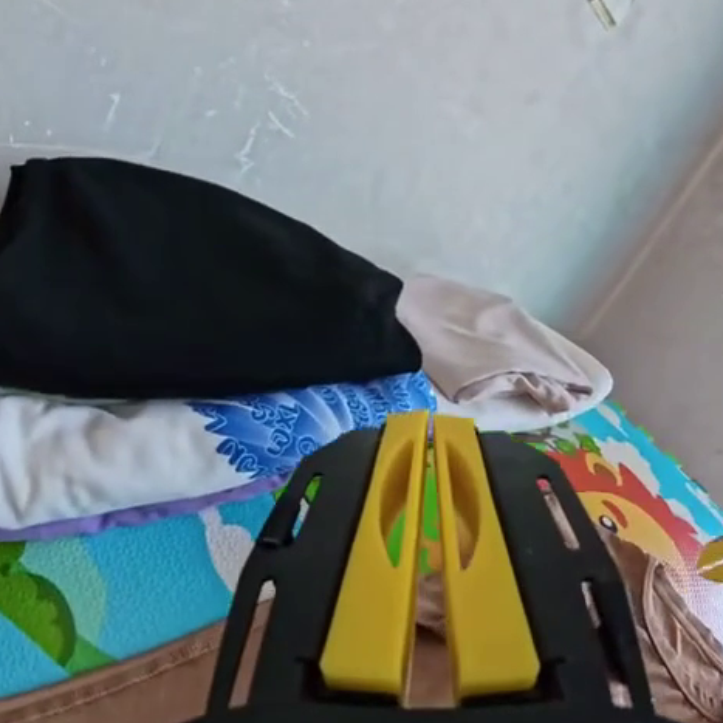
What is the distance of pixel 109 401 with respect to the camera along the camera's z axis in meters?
0.278

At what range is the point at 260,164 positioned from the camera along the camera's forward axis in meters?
0.589

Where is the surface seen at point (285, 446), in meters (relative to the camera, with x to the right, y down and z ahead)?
(-0.057, 0.061, 0.317)

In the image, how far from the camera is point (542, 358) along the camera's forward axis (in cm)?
64.7

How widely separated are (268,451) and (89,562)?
0.165m

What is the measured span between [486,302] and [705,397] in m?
1.272

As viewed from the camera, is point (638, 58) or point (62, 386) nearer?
point (62, 386)

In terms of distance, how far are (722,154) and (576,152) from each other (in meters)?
0.978

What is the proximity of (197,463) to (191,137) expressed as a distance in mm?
436

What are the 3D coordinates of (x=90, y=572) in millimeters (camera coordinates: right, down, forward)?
(-207, 146, 269)

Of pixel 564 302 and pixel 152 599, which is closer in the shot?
pixel 152 599

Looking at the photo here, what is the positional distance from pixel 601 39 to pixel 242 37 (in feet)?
2.361

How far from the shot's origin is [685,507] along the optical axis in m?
0.627

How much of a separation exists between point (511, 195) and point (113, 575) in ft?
3.167

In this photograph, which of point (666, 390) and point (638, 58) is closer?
point (638, 58)

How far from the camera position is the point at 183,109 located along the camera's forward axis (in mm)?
481

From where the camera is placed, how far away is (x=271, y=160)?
1.950 ft

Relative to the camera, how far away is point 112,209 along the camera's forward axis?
0.353m

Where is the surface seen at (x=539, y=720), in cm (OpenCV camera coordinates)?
(2.1, 4.6, 4.1)

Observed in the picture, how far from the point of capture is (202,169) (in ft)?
1.803

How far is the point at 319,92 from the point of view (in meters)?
0.554

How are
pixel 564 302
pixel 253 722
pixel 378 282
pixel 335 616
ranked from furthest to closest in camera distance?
pixel 564 302 → pixel 378 282 → pixel 335 616 → pixel 253 722

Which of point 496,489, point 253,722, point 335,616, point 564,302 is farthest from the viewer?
point 564,302
